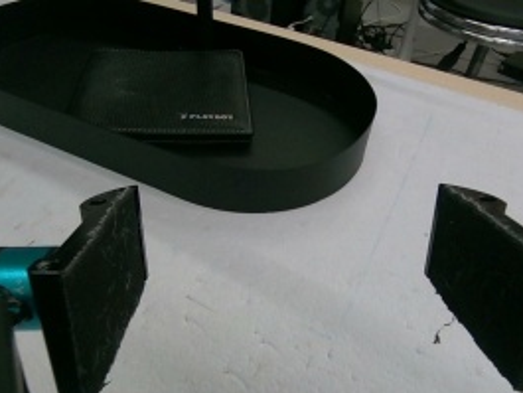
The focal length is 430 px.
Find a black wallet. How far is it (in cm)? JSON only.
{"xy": [160, 95], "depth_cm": 27.6}
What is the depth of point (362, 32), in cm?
181.6
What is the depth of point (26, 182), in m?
0.237
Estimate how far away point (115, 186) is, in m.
0.239
